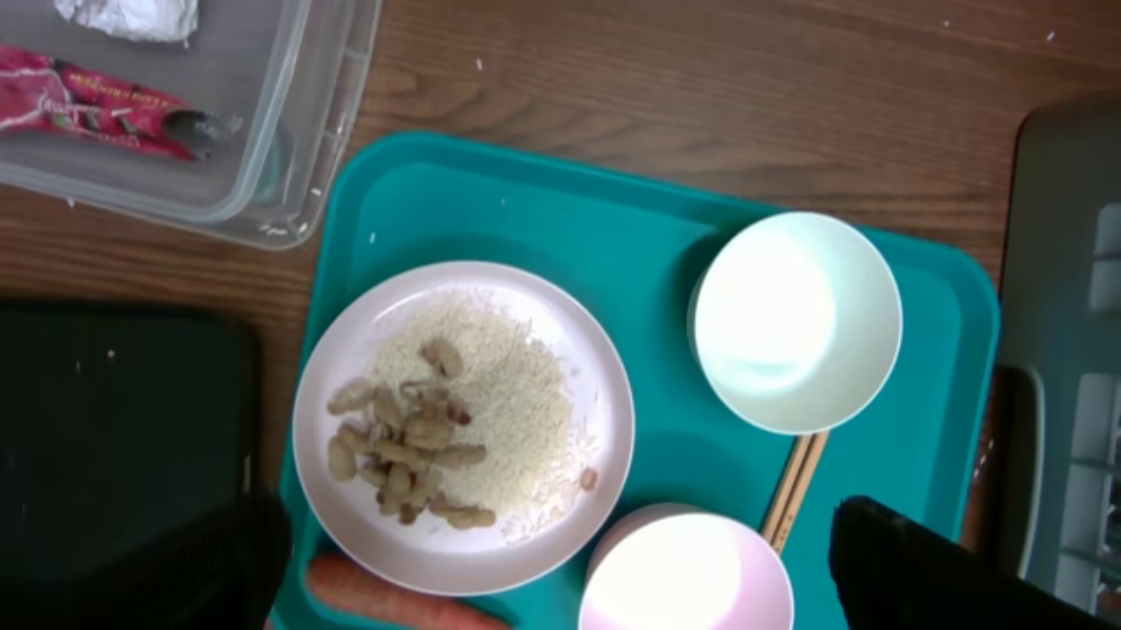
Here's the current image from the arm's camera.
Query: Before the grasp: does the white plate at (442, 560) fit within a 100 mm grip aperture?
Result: No.
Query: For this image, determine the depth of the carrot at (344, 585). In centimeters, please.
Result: About 30.5 cm.
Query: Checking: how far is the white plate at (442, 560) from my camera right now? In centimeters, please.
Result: About 32.8 cm.
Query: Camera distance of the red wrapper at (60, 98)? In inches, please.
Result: About 10.4 in.
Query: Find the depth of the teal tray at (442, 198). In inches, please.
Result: About 12.8 in.
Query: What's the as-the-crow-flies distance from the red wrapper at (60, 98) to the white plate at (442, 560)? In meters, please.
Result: About 0.302 m.
